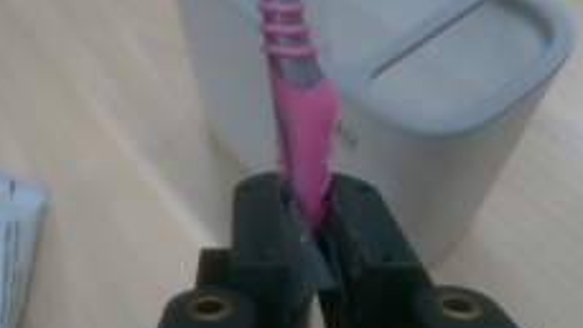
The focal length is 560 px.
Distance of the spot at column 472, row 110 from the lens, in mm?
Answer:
Approximately 160mm
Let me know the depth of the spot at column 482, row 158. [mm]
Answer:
Approximately 183mm
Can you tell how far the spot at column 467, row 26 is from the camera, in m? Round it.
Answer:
Approximately 0.19m
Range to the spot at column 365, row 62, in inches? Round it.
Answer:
Approximately 7in
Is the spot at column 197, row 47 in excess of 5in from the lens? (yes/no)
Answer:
Yes
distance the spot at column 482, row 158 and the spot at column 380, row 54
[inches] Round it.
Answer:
Approximately 2in
